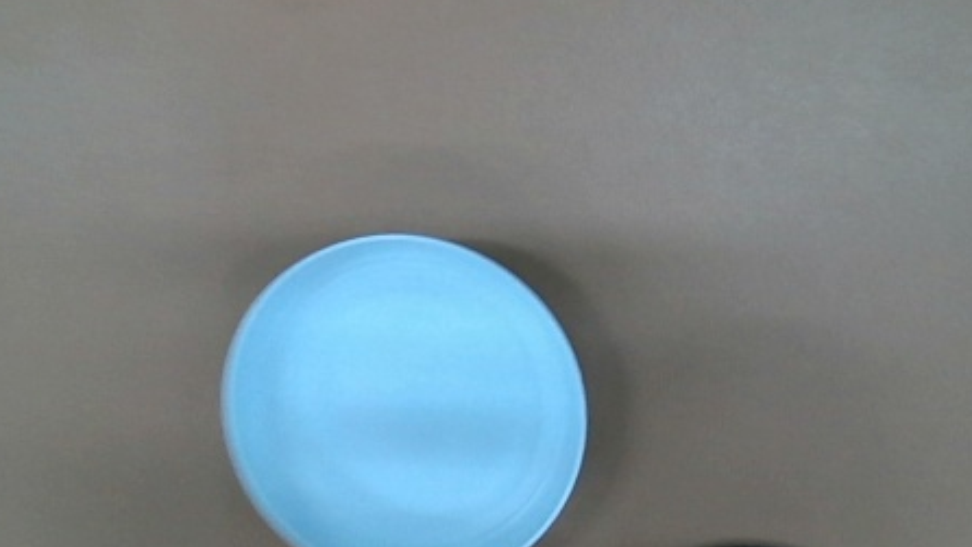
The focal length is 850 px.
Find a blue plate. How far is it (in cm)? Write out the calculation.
Pixel: (404, 397)
Edges: (223, 412), (585, 412)
Apparent span = 585 - 223 = 362 px
Actual span ≈ 20.1 cm
Distance = focal length * actual span / apparent span = 850 * 20.1 / 362 = 47.2 cm
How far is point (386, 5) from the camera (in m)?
0.44
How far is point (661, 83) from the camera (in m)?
0.42
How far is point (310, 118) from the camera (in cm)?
45.9
